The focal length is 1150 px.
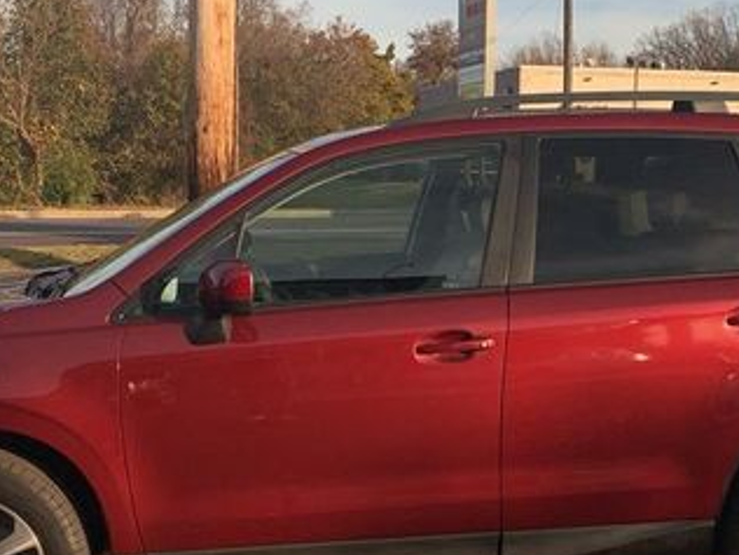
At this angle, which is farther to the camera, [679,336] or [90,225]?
[90,225]

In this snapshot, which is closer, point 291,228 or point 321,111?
point 291,228

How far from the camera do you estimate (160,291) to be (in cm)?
364

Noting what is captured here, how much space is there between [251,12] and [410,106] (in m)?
19.8

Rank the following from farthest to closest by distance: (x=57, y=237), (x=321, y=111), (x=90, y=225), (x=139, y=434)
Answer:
(x=321, y=111) → (x=90, y=225) → (x=57, y=237) → (x=139, y=434)

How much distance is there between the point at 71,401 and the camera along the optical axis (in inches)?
138

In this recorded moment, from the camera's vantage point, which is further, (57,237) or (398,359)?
(57,237)

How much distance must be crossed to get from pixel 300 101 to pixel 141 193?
223 inches

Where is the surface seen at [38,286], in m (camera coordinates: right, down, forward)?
(-1.18, 0.03, 4.10)

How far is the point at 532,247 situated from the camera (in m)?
3.82

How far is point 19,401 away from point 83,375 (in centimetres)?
20

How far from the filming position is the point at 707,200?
13.1 feet

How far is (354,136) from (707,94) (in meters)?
1.36

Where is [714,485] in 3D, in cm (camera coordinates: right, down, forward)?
(114, 69, 382)

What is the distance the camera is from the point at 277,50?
1380 inches

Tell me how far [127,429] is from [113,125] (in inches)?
1194

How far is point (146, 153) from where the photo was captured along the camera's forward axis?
32828 mm

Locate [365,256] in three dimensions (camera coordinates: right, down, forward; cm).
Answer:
(-1, -7, 388)

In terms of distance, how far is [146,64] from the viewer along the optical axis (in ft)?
109

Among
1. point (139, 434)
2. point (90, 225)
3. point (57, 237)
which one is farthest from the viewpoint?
point (90, 225)

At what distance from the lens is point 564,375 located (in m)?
3.68

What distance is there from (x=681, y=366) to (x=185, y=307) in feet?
5.24

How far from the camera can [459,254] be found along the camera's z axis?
382cm
